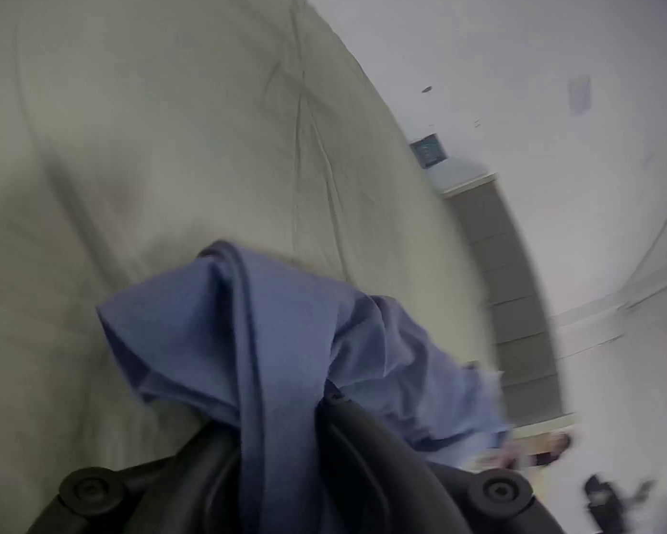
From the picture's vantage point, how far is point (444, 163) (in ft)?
3.886

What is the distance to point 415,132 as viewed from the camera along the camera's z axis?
1073 millimetres

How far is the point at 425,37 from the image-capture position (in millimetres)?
725

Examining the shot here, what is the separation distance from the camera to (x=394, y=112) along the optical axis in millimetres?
997

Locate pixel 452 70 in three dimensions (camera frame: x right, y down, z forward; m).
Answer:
(0.490, -0.755, 0.828)

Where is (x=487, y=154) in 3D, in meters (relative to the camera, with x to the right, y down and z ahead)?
(0.756, -0.528, 1.124)

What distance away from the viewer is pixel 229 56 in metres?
0.203

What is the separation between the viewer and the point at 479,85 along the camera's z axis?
87.1 centimetres

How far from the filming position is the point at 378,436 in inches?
2.68

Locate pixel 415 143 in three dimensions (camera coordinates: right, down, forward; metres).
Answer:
(0.381, -0.548, 1.122)

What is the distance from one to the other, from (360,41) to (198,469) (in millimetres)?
1098

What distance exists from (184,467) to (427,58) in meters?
1.187

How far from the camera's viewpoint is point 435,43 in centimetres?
74.5

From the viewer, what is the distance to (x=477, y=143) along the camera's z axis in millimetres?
1095
